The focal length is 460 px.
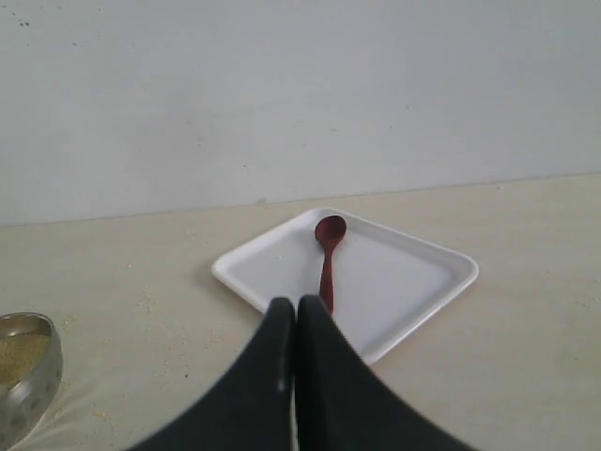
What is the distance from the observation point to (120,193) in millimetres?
754

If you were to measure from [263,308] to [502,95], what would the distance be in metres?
0.402

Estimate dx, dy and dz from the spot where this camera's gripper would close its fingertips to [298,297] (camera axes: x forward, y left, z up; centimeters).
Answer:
(37.0, 0.0, -6.5)

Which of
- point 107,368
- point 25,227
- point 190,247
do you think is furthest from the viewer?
point 25,227

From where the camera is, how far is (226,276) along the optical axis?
54.0 centimetres

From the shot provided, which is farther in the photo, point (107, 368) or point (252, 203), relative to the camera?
point (252, 203)

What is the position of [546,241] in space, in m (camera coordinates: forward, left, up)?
(0.504, -0.267, -0.038)

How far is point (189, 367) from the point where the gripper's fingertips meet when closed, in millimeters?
342

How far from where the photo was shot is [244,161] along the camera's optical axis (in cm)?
69.2

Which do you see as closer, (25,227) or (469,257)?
(469,257)

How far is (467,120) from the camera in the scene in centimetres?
61.4

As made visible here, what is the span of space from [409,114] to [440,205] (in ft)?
0.422

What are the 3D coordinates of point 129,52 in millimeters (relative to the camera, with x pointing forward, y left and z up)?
(639, 232, 210)

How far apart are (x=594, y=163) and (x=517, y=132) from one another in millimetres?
111

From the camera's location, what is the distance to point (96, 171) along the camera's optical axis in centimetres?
74.0

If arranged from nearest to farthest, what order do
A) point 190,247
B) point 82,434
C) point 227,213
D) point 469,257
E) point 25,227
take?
point 82,434 < point 469,257 < point 190,247 < point 227,213 < point 25,227

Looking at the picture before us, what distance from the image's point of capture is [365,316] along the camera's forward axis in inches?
17.47

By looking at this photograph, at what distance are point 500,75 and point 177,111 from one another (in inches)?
17.15

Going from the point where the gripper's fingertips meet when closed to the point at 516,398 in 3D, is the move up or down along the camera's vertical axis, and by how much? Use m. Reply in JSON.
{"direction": "down", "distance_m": 0.108}

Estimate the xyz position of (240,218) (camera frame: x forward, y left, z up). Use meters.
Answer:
(0.692, 0.086, -0.019)

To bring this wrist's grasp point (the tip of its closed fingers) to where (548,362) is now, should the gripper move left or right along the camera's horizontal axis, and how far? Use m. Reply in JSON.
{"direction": "right", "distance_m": 0.194}

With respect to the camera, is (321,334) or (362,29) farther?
(362,29)

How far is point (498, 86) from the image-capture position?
588 mm

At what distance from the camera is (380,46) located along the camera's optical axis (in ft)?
1.923

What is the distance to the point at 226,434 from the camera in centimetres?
6.2

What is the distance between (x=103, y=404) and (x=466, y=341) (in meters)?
0.317

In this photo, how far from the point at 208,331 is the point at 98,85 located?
411 mm
